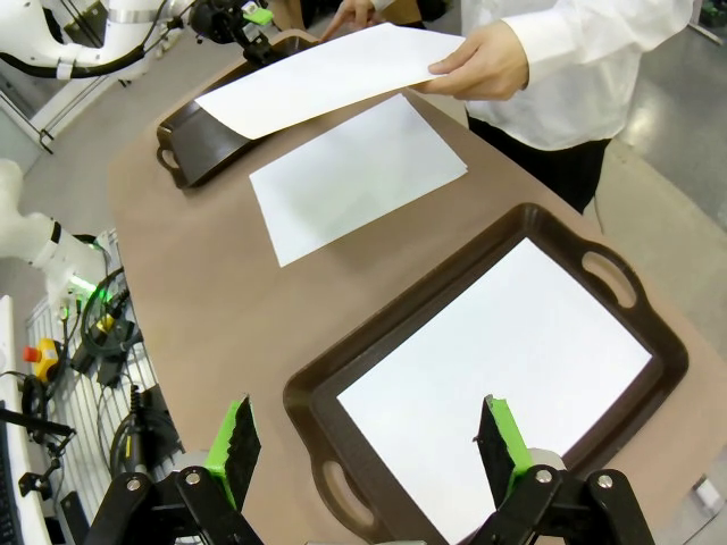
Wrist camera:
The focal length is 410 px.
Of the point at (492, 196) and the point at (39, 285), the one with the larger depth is the point at (39, 285).
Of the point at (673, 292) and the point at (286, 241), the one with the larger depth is the point at (673, 292).
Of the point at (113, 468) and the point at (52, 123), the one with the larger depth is the point at (52, 123).
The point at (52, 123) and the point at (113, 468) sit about 4387 mm from each other.
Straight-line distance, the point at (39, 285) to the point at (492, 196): 2945 mm.
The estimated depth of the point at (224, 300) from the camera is 570 mm.
